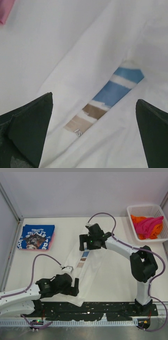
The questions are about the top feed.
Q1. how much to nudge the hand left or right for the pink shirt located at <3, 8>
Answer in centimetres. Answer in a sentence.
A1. The arm's lateral step to align the jaws with the pink shirt located at <3, 8> is 18.3 centimetres left.

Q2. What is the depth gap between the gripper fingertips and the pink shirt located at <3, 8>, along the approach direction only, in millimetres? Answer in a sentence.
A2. The axial distance from the jaws to the pink shirt located at <3, 8> is 229 millimetres.

